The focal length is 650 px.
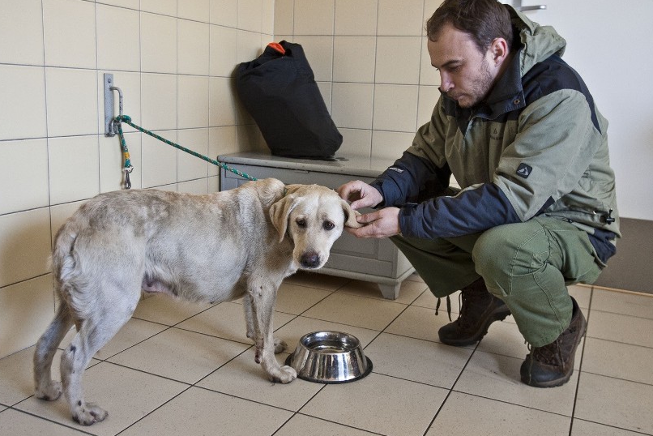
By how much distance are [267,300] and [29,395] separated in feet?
2.80

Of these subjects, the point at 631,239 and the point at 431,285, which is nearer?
the point at 431,285

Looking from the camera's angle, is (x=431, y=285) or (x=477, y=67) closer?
(x=477, y=67)

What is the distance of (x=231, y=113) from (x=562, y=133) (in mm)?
2059

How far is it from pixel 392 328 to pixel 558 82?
1288mm

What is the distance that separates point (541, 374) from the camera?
235 cm

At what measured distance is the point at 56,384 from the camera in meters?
2.13

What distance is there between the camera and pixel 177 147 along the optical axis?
9.55 feet

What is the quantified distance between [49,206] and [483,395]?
1.80 m

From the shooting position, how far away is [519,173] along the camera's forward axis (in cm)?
211

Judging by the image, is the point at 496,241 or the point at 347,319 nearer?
the point at 496,241

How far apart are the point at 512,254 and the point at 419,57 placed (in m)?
1.84

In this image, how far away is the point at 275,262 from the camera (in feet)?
7.51

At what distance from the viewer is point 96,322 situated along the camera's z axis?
196 cm

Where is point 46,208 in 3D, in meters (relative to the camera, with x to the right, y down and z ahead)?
(-1.11, -0.04, 2.54)

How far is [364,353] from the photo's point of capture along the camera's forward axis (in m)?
2.60

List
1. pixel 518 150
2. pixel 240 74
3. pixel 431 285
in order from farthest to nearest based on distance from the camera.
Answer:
pixel 240 74, pixel 431 285, pixel 518 150

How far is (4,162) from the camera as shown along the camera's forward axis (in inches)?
92.5

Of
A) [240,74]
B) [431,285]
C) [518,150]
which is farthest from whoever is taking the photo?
[240,74]

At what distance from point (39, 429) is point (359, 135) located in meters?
2.50

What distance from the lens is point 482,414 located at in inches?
84.3

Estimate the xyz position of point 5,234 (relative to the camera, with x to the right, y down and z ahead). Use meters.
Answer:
(-1.19, 0.06, 2.39)

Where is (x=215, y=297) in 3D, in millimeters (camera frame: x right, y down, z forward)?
(-391, 279, 2286)
